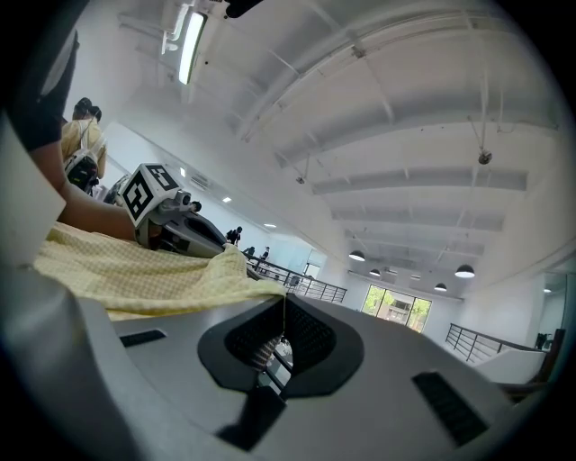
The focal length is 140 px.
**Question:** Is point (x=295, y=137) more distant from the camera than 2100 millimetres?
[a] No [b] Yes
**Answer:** [b] Yes

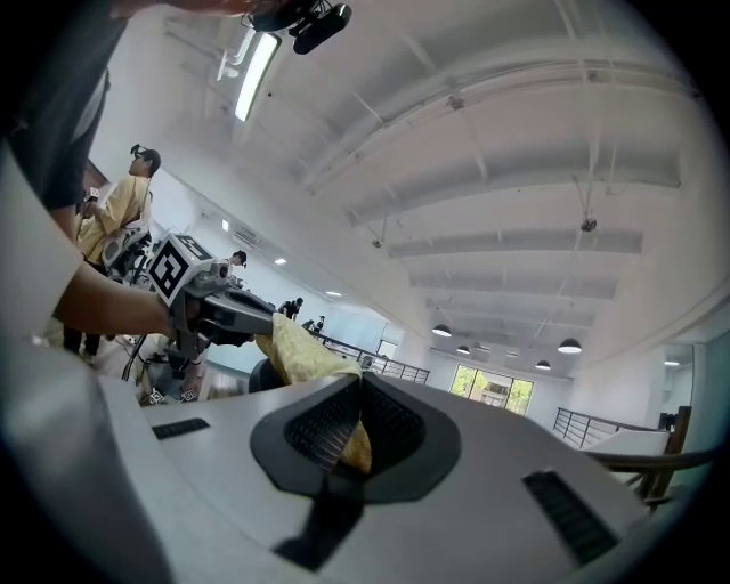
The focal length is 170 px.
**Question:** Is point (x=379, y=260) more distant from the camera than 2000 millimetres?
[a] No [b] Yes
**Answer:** [b] Yes

